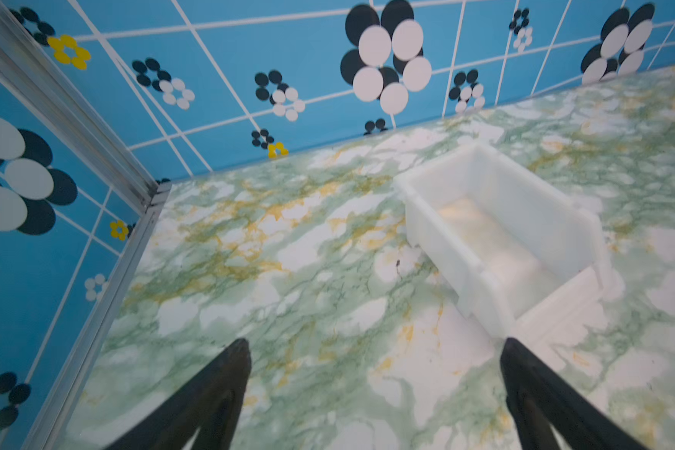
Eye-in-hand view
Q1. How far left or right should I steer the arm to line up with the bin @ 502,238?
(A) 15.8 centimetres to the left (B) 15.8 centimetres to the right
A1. B

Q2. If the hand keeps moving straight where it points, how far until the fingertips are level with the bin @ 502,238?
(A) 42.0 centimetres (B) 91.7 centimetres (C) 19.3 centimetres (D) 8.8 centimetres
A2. C

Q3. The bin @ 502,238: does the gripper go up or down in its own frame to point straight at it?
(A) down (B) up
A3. A

